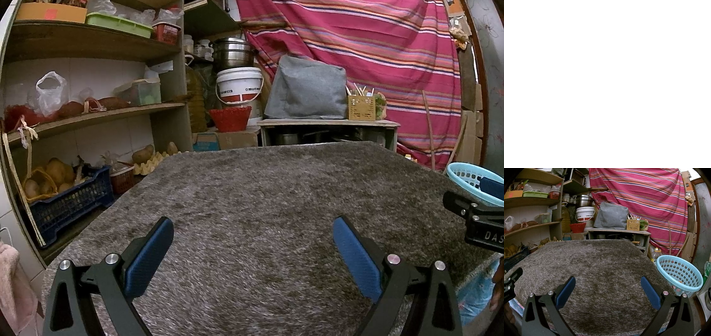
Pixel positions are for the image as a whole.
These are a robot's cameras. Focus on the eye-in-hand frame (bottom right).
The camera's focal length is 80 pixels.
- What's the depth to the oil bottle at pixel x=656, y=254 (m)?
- 1.020 m
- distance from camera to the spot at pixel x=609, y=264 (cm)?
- 27.4 cm
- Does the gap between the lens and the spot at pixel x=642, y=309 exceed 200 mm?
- no
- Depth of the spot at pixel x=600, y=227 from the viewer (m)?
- 1.089 m
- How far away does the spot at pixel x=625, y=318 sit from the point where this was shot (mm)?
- 99 mm
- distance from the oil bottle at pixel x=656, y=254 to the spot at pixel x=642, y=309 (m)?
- 1.118 m
